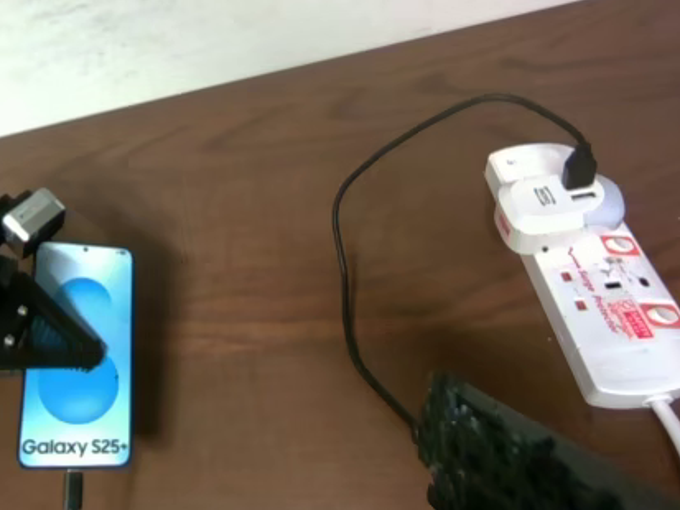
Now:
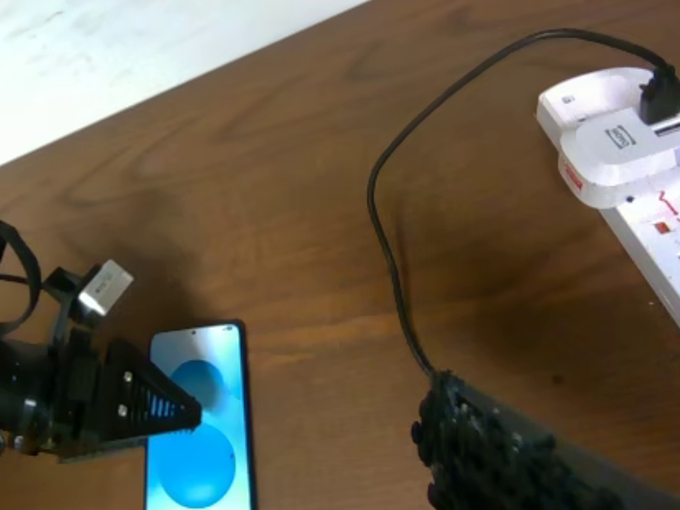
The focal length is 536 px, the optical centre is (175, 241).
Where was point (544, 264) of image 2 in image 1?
[470, 295]
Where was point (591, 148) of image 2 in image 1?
[521, 201]
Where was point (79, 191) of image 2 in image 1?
[70, 173]
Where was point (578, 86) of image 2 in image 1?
[520, 153]
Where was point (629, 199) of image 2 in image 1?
[545, 249]
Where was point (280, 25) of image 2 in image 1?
[280, 57]
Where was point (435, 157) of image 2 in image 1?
[395, 193]
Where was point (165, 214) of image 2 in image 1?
[148, 206]
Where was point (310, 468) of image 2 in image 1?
[244, 442]
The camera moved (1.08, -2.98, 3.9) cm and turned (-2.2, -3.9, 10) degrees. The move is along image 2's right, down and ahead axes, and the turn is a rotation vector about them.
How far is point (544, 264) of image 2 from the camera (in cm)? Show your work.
In image 1: (470, 295)
Lens distortion: small
Without the rotation = (470, 295) rotated by (2.2, 3.9, -10) degrees = (522, 219)
Shift in y = 219 - 264 = -45 px
Pixels from centre = 219 - 241 = -22 px
Depth = (focal length * move down - pixels from centre * move ahead) / shift = (536 * (-2.98) - (-22) * 3.9) / (-45) = (-1597.28 - (-85.8)) / (-45) = -1511.48 / (-45) = 33.6 cm
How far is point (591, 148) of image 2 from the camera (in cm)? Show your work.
In image 1: (521, 201)
Lens distortion: small
Without the rotation = (521, 201) rotated by (2.2, 3.9, -10) degrees = (562, 112)
Shift in y = 112 - 148 = -36 px
Pixels from centre = 112 - 241 = -129 px
Depth = (focal length * move down - pixels from centre * move ahead) / shift = (536 * (-2.98) - (-129) * 3.9) / (-36) = (-1597.28 - (-503.1)) / (-36) = -1094.18 / (-36) = 30.4 cm
